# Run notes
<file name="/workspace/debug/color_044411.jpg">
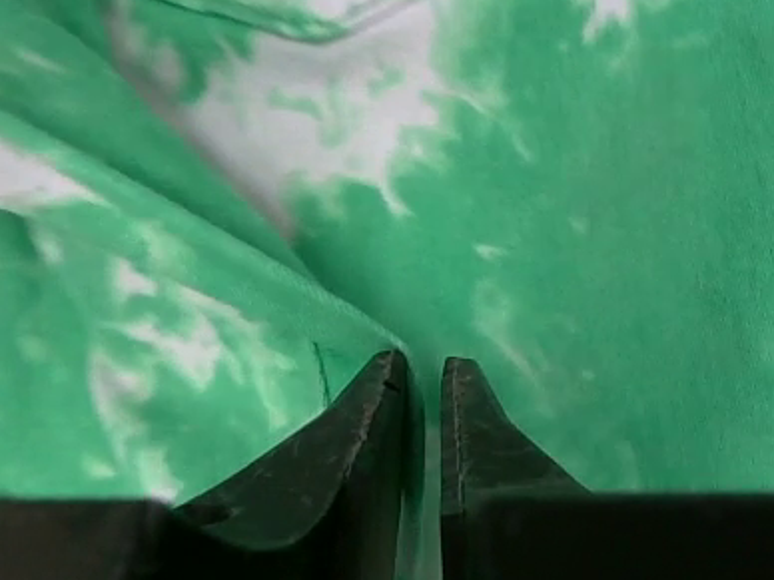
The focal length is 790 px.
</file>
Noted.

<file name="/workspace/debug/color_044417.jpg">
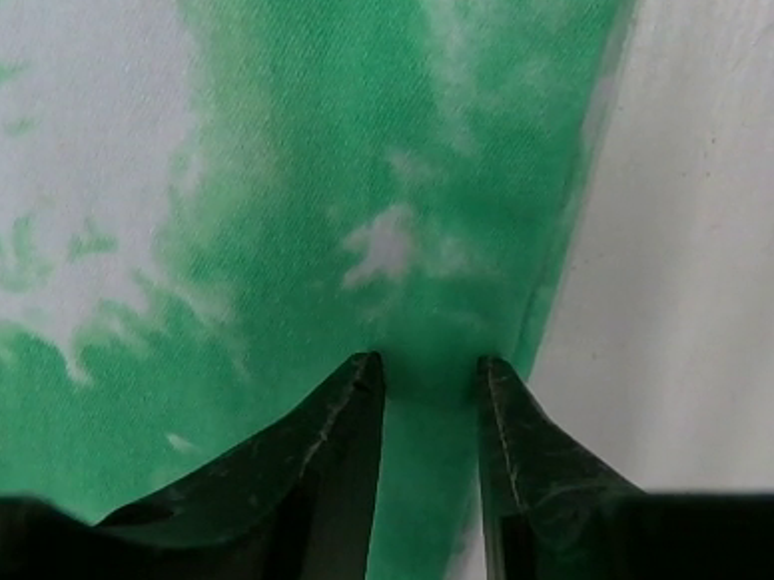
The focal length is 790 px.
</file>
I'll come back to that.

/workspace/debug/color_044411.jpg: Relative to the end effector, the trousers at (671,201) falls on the right.
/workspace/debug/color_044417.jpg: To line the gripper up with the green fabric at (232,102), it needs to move 3.3 centimetres left.
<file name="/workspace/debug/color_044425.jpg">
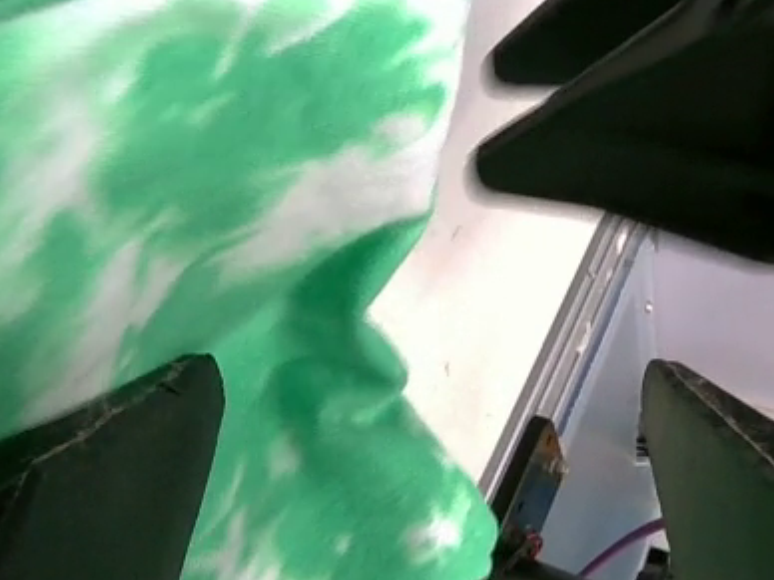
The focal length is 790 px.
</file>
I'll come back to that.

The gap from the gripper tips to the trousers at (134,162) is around 6.6 centimetres.
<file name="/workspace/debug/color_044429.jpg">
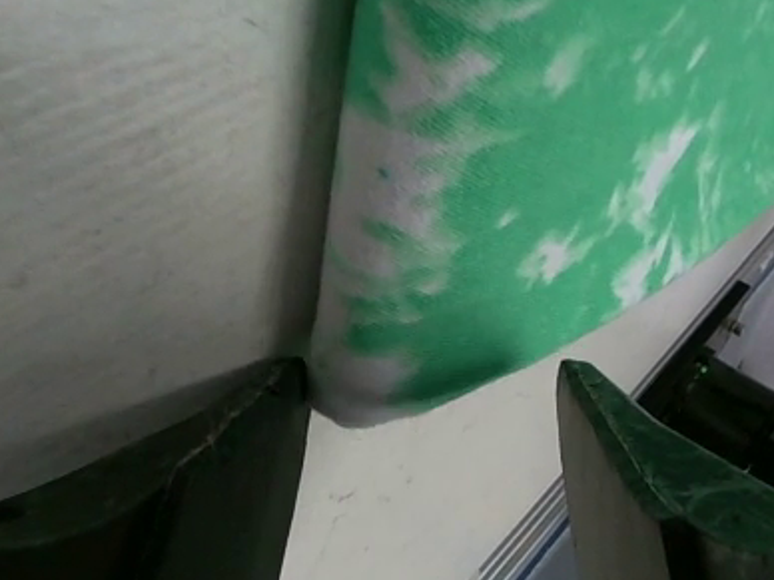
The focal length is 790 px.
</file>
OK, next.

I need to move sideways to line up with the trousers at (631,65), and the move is 3.8 centimetres right.
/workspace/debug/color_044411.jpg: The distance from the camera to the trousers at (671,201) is 17.4 centimetres.
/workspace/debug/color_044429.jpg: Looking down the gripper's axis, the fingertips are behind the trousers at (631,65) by 4.2 centimetres.
